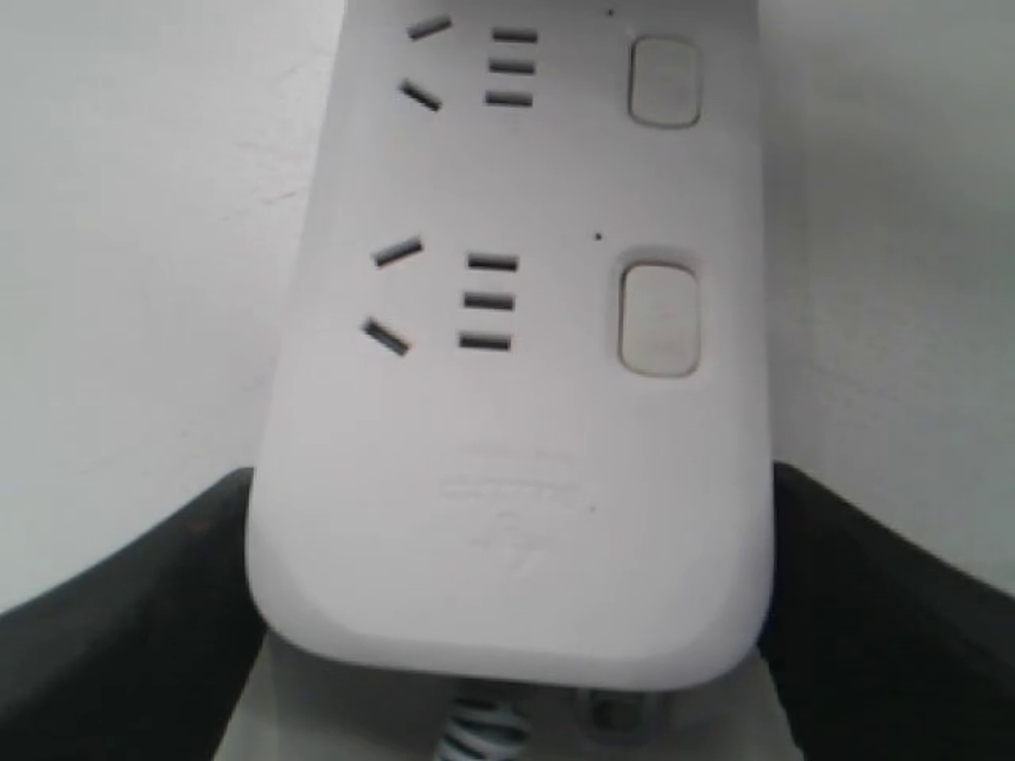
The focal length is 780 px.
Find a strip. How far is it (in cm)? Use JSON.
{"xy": [508, 474], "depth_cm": 9.8}
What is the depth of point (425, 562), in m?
0.095
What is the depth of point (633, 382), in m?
0.103
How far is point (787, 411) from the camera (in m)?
0.142
